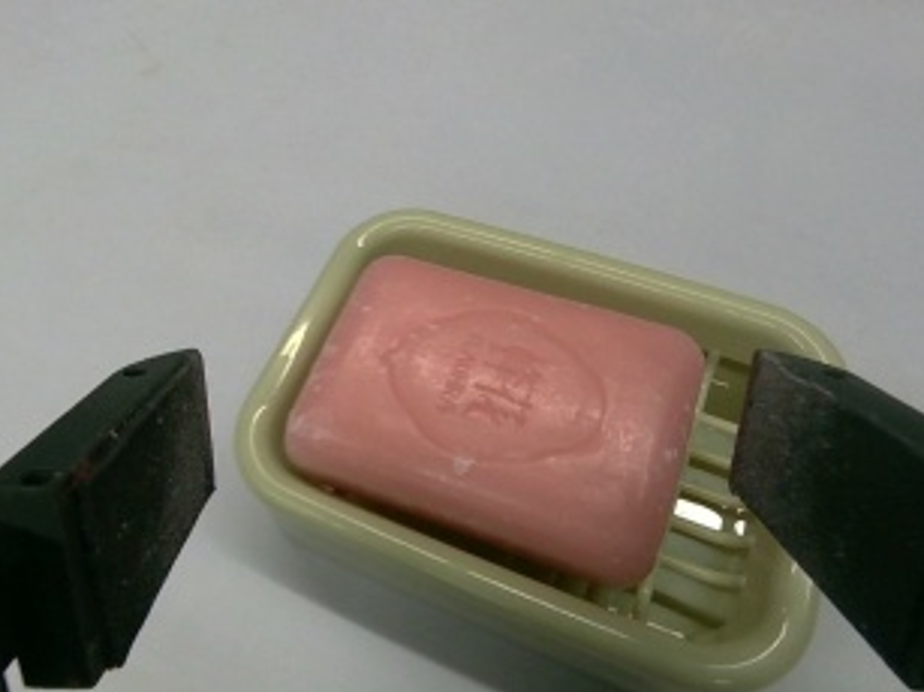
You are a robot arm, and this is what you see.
Operator: Can u tell how long the pink soap bar is
a. 7.5 centimetres
b. 16.3 centimetres
c. 3.5 centimetres
d. 1.6 centimetres
Robot: a. 7.5 centimetres
Operator: What's the range from the camera to the soap dish?
a. 12.2 centimetres
b. 6.6 centimetres
c. 41.9 centimetres
d. 22.6 centimetres
Robot: a. 12.2 centimetres
Operator: How broad is the pink soap bar?
a. 5.2 centimetres
b. 2.4 centimetres
c. 0.5 centimetres
d. 1.1 centimetres
Robot: a. 5.2 centimetres
